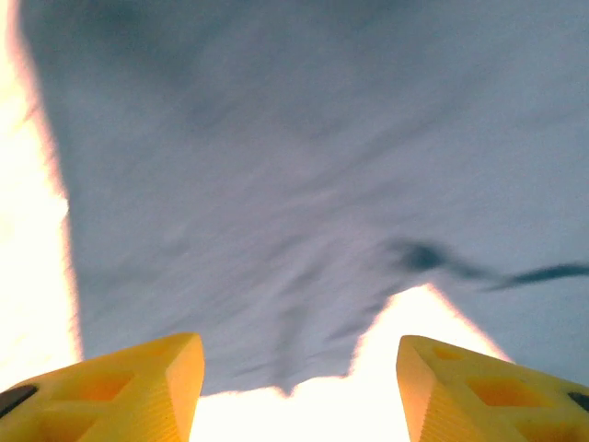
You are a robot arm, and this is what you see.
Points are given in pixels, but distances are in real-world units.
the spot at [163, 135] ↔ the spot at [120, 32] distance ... 4.0 cm.
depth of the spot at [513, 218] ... 23.8 cm.
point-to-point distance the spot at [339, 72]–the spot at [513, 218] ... 16.1 cm.
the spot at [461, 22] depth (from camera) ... 17.1 cm.
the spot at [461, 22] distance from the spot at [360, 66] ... 5.6 cm.
